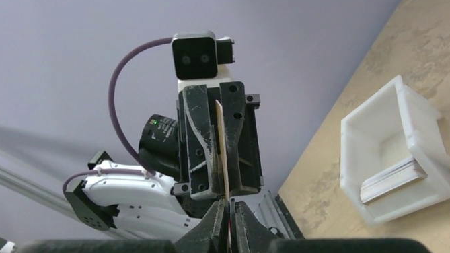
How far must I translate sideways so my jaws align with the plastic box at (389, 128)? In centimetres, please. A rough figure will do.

26 centimetres right

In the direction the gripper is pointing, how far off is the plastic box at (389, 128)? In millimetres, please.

259 millimetres

